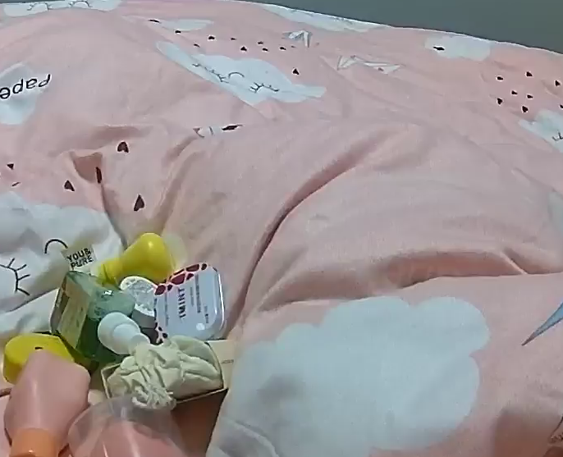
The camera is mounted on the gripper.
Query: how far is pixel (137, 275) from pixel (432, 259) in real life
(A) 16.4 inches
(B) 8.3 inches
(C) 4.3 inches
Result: (B)
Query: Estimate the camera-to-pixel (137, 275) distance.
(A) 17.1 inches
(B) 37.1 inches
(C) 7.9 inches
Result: (A)
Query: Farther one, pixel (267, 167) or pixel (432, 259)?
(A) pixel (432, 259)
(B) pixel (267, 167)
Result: (B)
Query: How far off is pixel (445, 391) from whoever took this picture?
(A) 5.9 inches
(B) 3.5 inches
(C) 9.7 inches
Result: (C)
